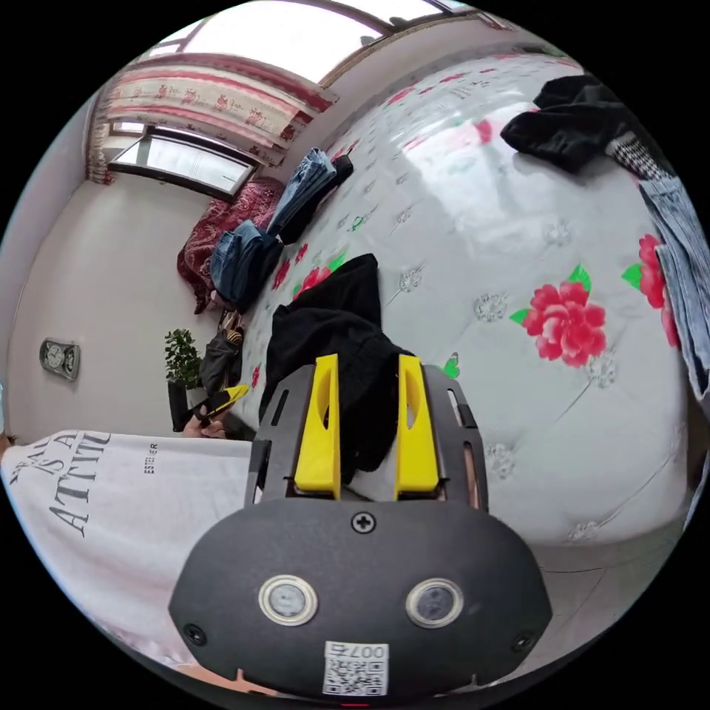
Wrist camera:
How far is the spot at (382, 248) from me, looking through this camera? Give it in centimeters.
28.0cm.
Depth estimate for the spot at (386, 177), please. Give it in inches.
12.9in.
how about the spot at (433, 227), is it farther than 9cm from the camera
Yes.
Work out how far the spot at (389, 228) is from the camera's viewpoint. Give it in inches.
11.0in.
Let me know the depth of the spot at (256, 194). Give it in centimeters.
117.5cm.
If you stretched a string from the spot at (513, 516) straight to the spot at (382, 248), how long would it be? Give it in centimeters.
34.4cm.
